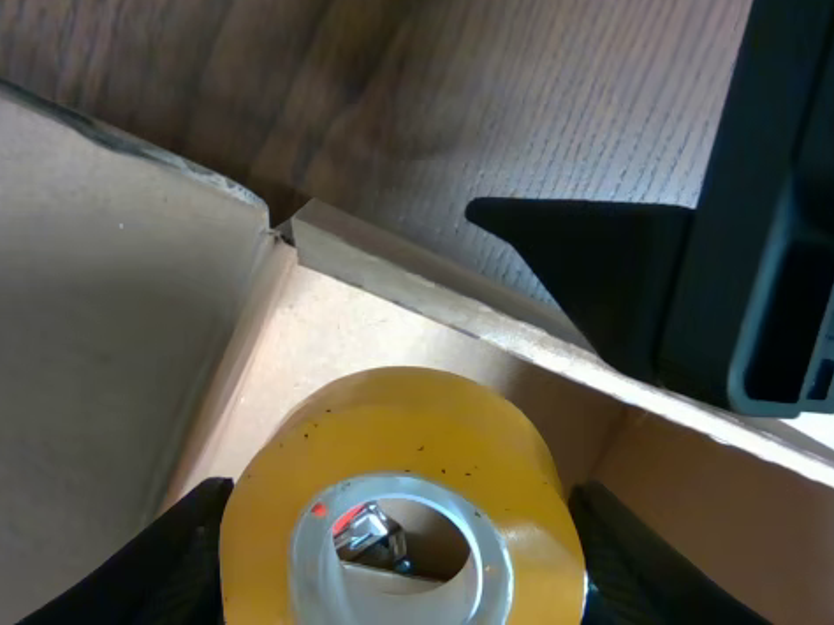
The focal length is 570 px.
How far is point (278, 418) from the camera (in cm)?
19.1
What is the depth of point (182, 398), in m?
0.088
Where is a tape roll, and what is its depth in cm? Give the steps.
Pixel: (402, 432)
Edge pixels: (233, 496), (562, 496)
Apparent span = 562 - 233 = 329 px
Physical span ≈ 4.4 cm
Distance from the camera = focal length · physical span / apparent span = 570 · 4.4 / 329 = 7.6 cm
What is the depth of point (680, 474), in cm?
16.3
